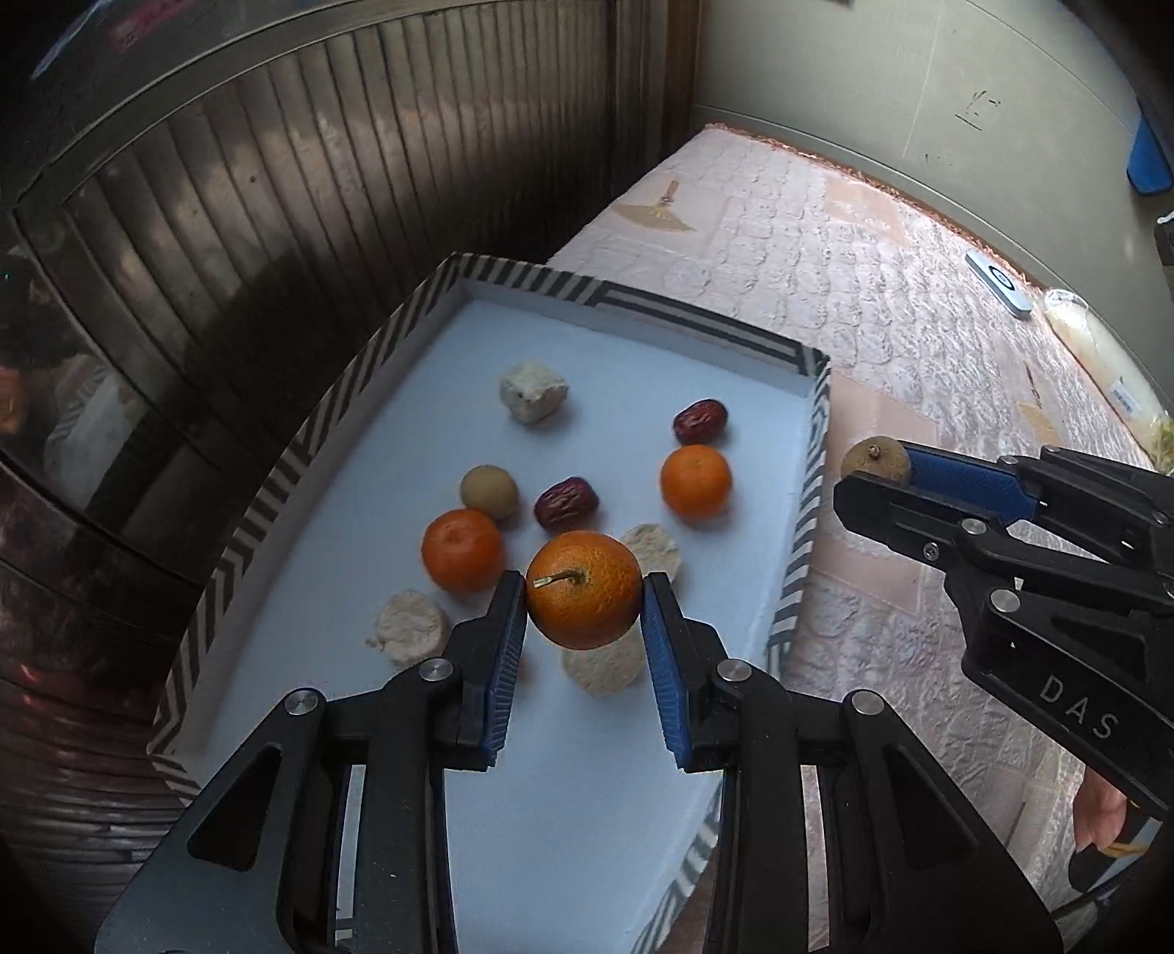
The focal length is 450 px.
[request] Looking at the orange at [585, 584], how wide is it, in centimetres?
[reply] 2.9 centimetres
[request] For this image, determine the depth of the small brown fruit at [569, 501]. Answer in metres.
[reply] 0.185 metres
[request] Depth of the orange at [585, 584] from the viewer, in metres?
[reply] 0.108 metres
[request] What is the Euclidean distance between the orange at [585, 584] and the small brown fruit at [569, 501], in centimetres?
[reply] 8.0 centimetres
